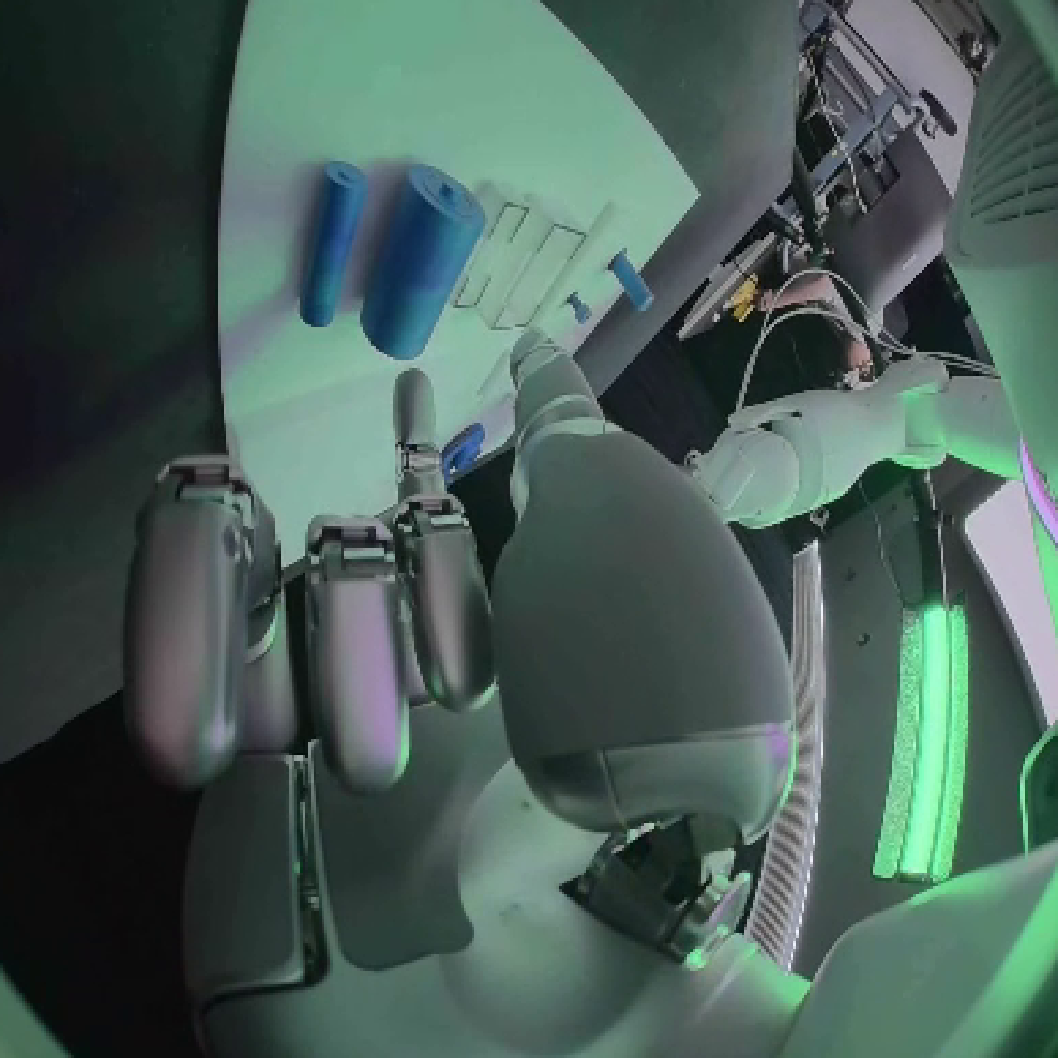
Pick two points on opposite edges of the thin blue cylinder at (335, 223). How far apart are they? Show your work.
True size ≈ 4.9 cm
Endpoints: (316, 326), (347, 166)
Size in the image = sqrt((347 - 316)^2 + (326 - 166)^2) = 163 px
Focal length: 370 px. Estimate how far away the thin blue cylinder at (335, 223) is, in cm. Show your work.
Distance from the camera = focal length * true size / size in the image = 370 * 4.9 / 163 = 11.1 cm
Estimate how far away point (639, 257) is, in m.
0.321
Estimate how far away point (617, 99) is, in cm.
14.4
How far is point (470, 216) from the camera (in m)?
0.115
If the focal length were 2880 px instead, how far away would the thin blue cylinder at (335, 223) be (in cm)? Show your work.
Distance from the camera = focal length * true size / size in the image = 2880 * 4.9 / 163 = 86.6 cm
